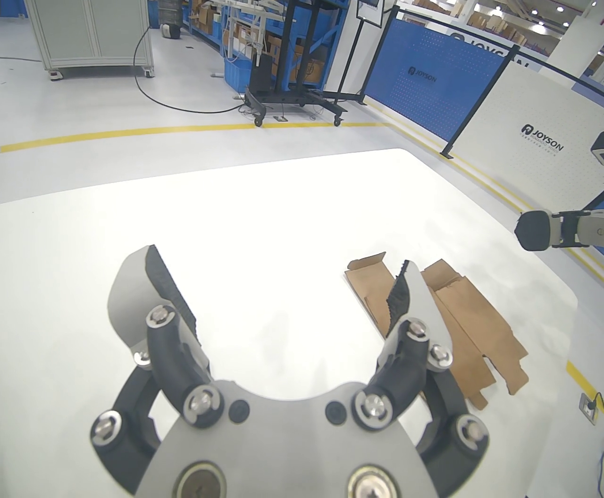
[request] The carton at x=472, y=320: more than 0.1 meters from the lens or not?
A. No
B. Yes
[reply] B
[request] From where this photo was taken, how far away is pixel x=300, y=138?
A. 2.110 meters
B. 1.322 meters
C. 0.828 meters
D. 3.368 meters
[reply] A
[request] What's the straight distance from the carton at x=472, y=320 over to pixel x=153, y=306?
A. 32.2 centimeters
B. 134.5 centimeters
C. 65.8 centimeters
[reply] A
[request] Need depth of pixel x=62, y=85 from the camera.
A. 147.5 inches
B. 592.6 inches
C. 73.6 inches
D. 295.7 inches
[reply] C
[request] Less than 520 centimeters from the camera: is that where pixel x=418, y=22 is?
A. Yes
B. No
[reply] A
